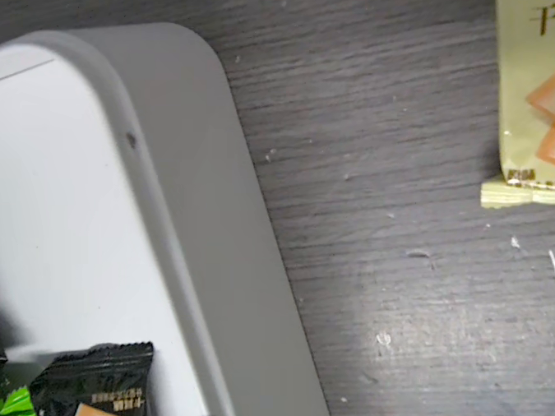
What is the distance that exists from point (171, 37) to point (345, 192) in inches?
2.77

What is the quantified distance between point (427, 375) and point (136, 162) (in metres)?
0.117

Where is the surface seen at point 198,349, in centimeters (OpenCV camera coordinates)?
(-1.8, 3.2, 14.9)

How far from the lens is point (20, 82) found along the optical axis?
216 mm

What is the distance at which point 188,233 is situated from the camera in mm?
150

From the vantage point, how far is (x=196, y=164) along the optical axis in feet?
0.519

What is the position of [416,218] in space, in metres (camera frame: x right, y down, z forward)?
(0.045, 0.003, 0.175)

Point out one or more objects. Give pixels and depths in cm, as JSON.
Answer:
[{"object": "off-white storage box", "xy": [199, 178], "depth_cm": 15.8}]

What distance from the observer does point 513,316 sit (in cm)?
17.3

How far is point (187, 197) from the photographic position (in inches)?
5.97

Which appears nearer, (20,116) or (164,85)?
(164,85)

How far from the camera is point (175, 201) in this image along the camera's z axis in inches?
5.77

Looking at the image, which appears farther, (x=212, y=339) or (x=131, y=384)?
(x=131, y=384)

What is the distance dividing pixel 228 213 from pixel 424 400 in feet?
0.303

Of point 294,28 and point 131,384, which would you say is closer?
point 294,28

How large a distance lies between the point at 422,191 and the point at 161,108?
0.081 metres

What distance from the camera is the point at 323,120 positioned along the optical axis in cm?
17.7

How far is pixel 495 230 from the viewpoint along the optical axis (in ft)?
0.545
